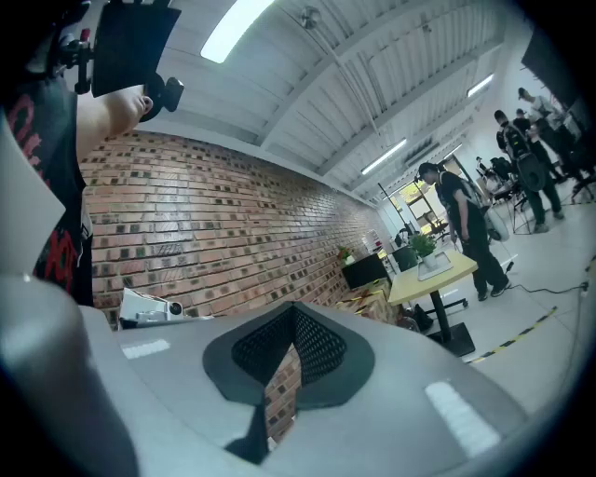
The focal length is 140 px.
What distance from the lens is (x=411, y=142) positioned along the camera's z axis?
2712 millimetres

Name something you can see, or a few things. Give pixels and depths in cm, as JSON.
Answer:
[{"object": "plant", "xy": [424, 245], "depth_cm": 83.5}]

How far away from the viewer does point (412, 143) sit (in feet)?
8.893

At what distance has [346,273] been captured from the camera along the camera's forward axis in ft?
4.520
